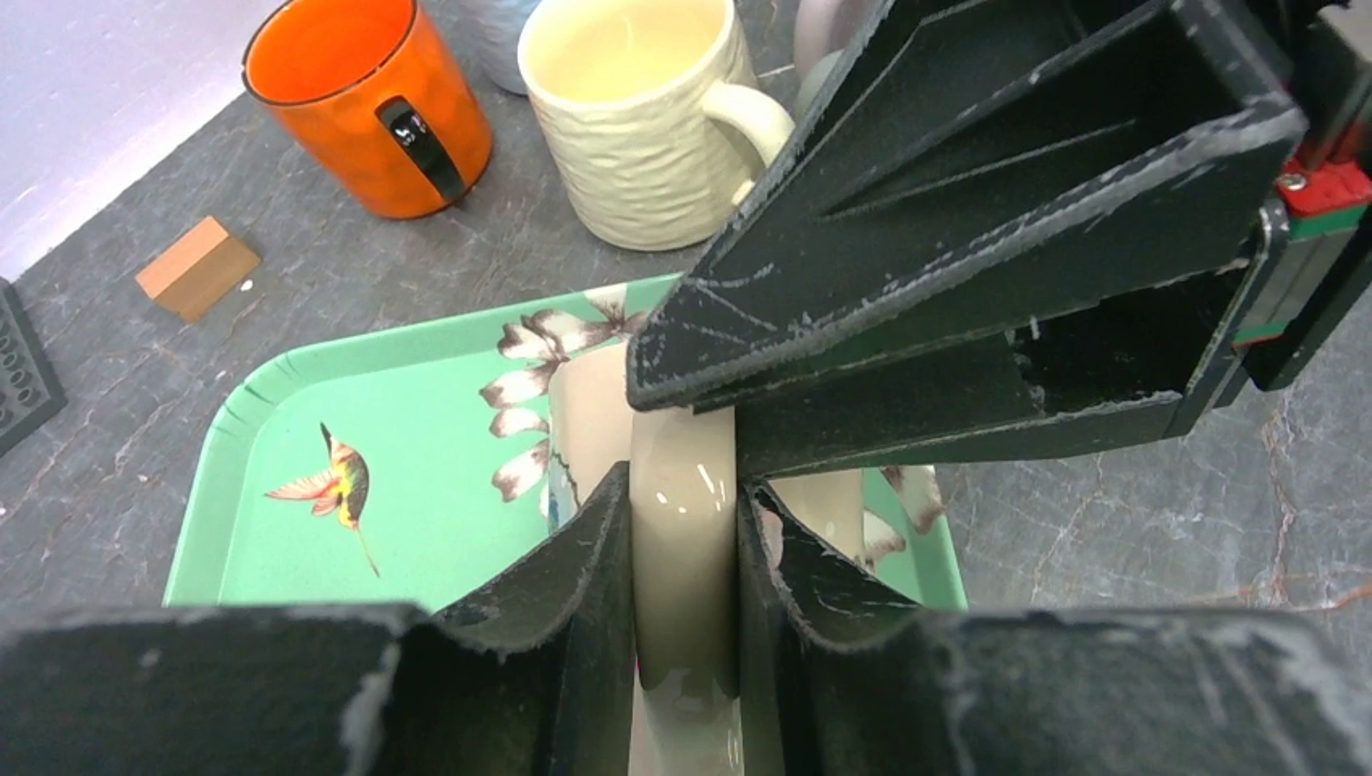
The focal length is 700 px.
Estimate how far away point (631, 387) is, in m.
0.104
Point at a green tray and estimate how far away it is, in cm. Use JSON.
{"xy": [406, 388], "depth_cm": 32.1}
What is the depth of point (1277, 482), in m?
0.234
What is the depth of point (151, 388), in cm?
36.0
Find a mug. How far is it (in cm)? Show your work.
Location: (664, 128)
Edge pixels: (551, 149), (750, 68)
Apparent span = √((750 − 551)² + (149 − 68)²) = 215 px
Actual span ≈ 8.8 cm
Depth = focal length × actual span / apparent span = 700 × 8.8 / 215 = 28.7 cm
